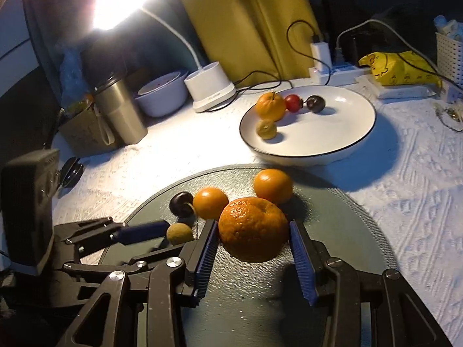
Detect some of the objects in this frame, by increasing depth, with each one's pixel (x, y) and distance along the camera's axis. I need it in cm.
1. yellow plastic packet: [388, 69]; 24.2 cm
2. white plate: [305, 137]; 24.4 cm
3. small yellow-green fruit: [266, 129]; 24.9 cm
4. red cherry tomato: [294, 103]; 28.2 cm
5. white power strip: [346, 74]; 32.5 cm
6. blue plastic bowl: [162, 96]; 39.8 cm

